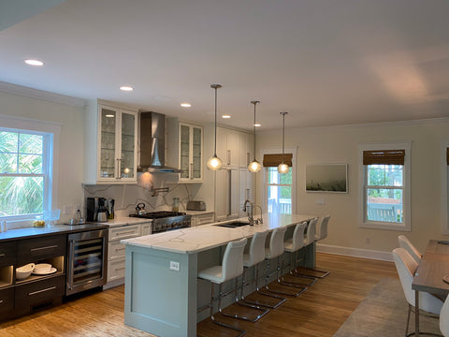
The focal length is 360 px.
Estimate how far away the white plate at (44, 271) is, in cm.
404.7
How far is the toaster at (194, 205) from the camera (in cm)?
655.1
